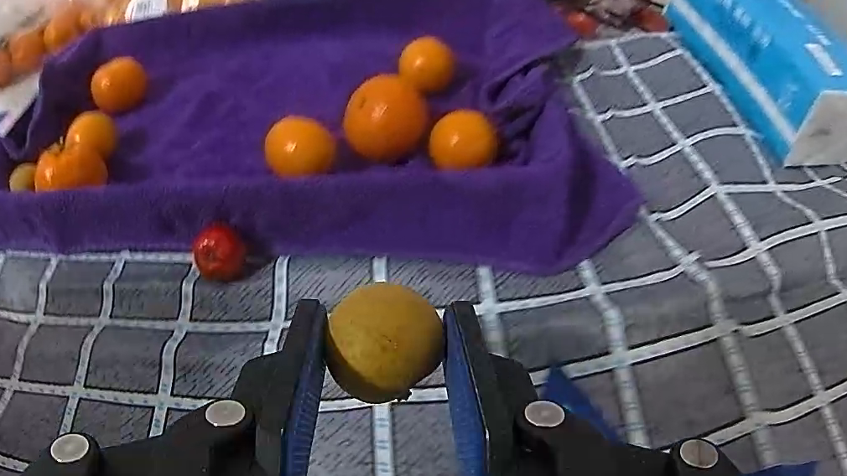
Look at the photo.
Which is closer: the yellow-green round fruit at (386, 351), the small yellow fruit at (21, 174)?
The yellow-green round fruit

Give me the width of the yellow-green round fruit at (386, 351), please. I need it in cm.
About 2.7 cm

Which of the blue tissue pack or the purple towel is the shorter distance from the camera?
The blue tissue pack

Tell me how far into the scene the small red fruit at (220, 250) sits, measured from the camera. I need it in cm.
About 20.7 cm

